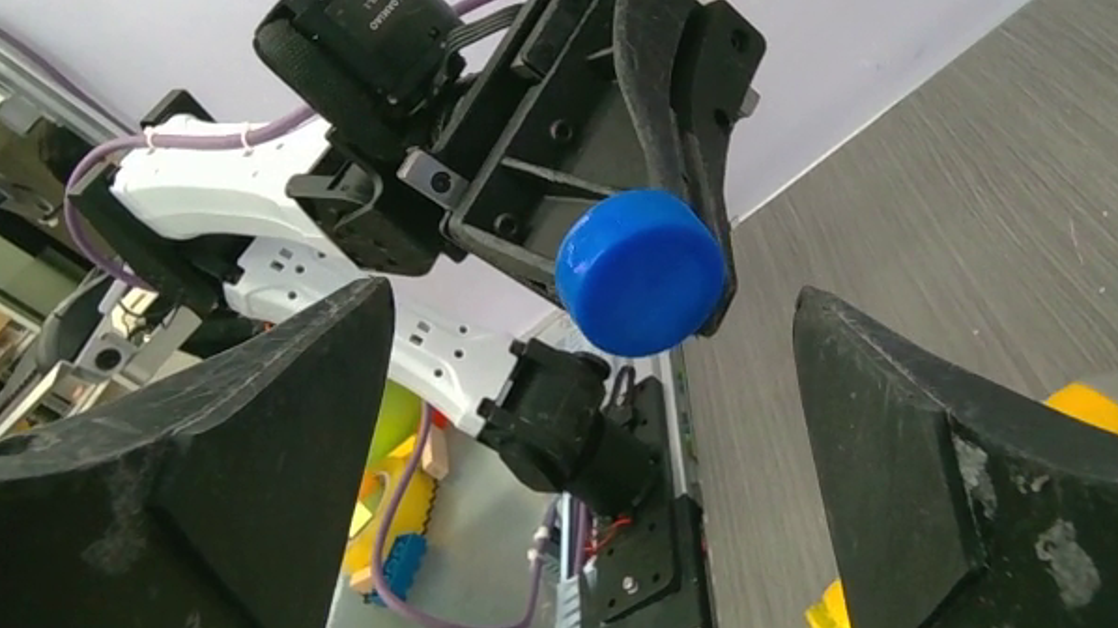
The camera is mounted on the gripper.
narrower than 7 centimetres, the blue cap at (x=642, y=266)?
Yes
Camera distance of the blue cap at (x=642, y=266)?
14.1 centimetres
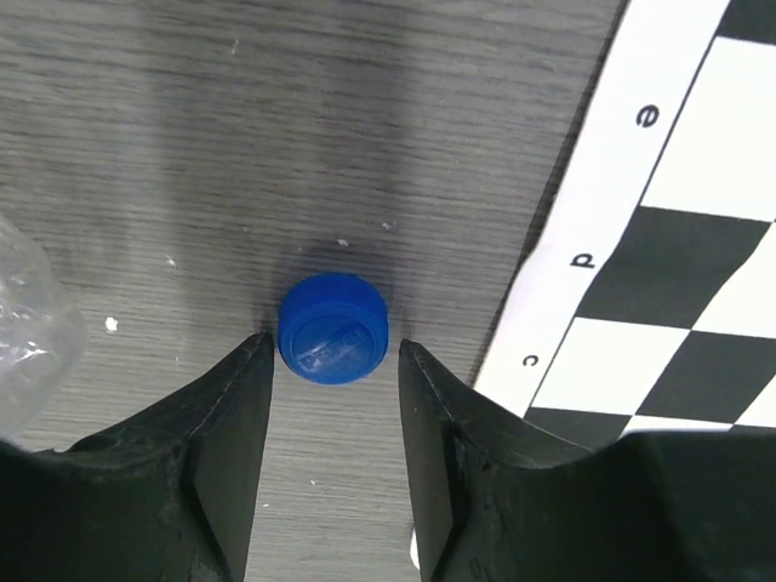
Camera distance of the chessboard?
15.0 centimetres
